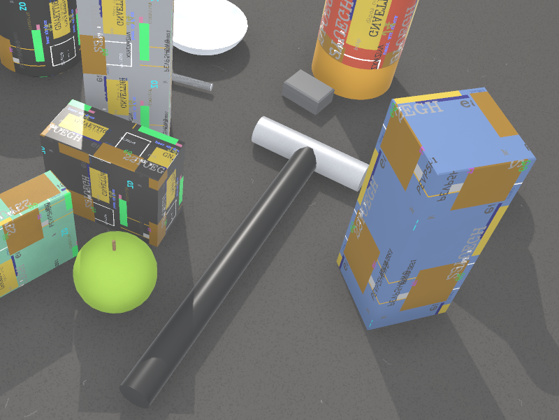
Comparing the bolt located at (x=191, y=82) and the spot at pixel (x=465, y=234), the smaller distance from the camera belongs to the spot at pixel (x=465, y=234).
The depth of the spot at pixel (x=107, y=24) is 20.5 inches.
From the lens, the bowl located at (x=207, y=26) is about 30.7 inches away.
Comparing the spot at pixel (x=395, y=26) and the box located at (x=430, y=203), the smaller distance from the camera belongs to the box located at (x=430, y=203).
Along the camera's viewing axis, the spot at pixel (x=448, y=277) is 21.2 inches out.
